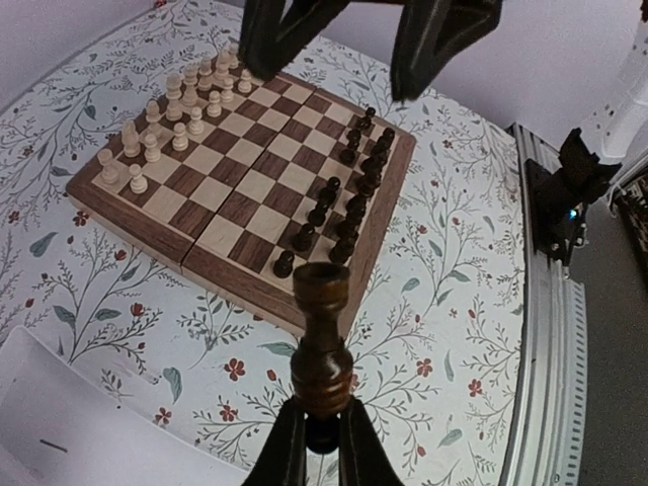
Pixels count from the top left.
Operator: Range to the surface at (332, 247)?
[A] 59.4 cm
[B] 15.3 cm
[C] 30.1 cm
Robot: C
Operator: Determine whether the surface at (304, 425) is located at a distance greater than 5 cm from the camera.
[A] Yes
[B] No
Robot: A
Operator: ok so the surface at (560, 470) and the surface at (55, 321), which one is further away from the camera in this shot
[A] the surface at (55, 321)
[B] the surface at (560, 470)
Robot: B
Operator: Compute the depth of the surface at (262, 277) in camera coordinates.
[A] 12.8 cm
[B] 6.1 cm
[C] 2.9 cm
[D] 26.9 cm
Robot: D
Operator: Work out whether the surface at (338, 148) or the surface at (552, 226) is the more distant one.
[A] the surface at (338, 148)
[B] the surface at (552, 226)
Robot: B
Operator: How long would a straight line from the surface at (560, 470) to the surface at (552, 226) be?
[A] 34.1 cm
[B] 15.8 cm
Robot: A
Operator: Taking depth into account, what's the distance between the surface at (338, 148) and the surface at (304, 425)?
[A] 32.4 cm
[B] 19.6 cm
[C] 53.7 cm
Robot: A
